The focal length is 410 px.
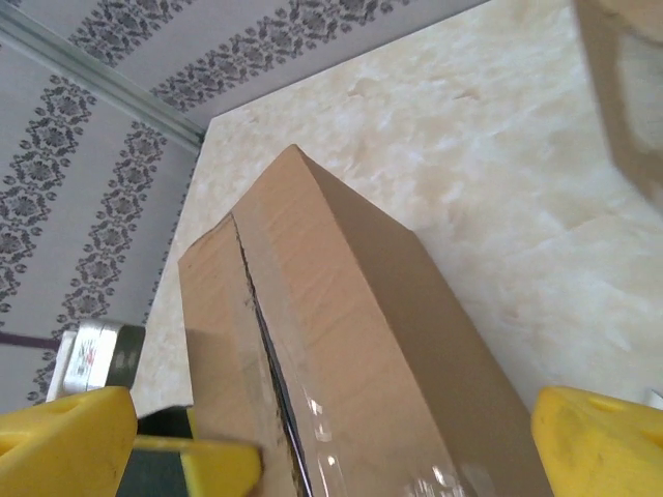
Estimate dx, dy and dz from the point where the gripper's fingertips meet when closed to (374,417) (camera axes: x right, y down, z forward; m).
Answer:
(0.017, 0.033, 0.075)

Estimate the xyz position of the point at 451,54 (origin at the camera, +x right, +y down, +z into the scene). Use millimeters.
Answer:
(127, -212, 431)

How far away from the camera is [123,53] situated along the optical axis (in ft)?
2.082

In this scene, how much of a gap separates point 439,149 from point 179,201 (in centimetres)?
57.1

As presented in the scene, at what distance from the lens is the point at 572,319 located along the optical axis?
0.916 ft

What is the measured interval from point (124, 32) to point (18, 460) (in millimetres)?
684

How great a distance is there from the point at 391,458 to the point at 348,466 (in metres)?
0.021

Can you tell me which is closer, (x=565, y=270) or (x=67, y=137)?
(x=565, y=270)

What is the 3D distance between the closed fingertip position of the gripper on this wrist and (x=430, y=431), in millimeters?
76

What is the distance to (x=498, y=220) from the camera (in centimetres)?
33.7

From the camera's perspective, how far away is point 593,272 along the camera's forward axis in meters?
0.281

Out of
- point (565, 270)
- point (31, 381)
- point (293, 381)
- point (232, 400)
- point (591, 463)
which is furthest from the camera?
point (31, 381)

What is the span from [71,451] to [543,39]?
442 millimetres

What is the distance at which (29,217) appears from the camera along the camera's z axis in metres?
0.617

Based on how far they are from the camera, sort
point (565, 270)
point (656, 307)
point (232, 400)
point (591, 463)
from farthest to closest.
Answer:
point (565, 270) > point (656, 307) > point (232, 400) > point (591, 463)

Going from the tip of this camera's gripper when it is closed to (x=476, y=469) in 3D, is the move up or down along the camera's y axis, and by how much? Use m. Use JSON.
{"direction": "down", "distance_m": 0.046}

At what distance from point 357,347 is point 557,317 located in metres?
0.178

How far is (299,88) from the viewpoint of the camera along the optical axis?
0.598 m

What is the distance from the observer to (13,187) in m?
0.603

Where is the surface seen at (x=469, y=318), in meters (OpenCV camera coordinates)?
(0.110, 0.052, 0.325)

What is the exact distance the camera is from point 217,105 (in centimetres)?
71.6

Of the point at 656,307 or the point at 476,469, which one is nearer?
the point at 476,469

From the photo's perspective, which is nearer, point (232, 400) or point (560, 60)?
point (232, 400)

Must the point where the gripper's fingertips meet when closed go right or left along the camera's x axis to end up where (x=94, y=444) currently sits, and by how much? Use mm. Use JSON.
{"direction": "left", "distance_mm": 47}

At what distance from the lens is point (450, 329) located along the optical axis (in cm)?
25.6

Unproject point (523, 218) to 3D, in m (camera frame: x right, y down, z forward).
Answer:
(0.153, -0.027, 0.324)

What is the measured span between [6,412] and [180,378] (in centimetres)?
28.4
